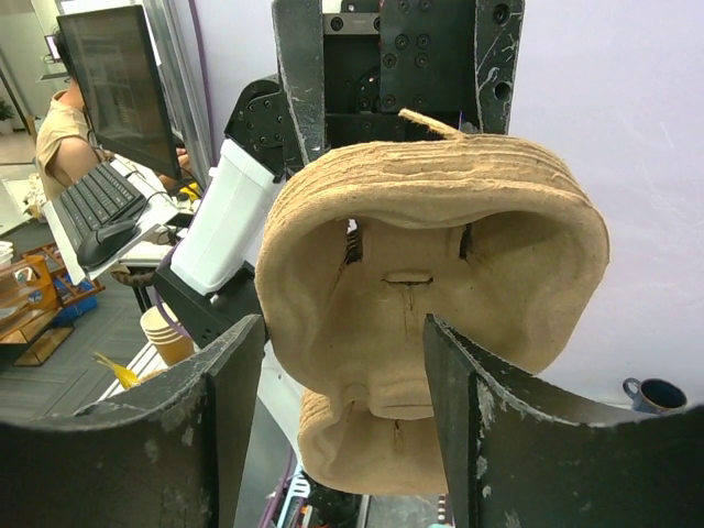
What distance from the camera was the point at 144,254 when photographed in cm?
139.3

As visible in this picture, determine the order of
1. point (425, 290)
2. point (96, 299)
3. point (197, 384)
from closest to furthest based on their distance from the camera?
point (197, 384)
point (425, 290)
point (96, 299)

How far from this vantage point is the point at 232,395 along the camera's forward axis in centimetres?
10.5

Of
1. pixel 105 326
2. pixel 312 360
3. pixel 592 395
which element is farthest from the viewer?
pixel 105 326

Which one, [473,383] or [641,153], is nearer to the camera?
[473,383]

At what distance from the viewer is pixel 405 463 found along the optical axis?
24.5 centimetres

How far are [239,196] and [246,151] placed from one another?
45 millimetres

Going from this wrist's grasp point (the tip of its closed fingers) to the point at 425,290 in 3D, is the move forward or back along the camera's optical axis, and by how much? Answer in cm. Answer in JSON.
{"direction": "forward", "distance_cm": 3.5}

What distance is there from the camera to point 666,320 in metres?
0.715

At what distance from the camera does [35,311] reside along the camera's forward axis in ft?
7.868

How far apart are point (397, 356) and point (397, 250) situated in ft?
0.143

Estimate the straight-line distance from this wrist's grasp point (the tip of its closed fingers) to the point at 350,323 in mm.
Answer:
31

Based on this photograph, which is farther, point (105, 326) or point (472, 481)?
point (105, 326)

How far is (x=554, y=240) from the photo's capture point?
0.403 ft

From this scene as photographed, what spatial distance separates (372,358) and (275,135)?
0.655 ft

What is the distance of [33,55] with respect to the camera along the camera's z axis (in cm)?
402.0

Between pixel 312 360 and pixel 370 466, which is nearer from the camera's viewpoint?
pixel 312 360

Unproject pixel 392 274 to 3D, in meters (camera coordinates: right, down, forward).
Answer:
(0.018, 0.004, 0.183)

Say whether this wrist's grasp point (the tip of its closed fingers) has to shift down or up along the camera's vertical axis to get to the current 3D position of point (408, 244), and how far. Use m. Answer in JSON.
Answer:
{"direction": "up", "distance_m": 0.029}

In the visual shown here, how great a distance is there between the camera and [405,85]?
0.664 ft

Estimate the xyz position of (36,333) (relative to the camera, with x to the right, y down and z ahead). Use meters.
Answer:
(-1.781, 0.390, 2.421)

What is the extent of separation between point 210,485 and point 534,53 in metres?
0.629

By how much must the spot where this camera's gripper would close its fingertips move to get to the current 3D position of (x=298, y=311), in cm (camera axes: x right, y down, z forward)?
(-1.5, -0.6, -0.9)

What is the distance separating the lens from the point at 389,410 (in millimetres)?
181

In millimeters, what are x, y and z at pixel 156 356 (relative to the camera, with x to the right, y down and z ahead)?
(-439, 208, 972)

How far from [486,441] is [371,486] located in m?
0.182

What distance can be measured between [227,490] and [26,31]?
5.300 metres
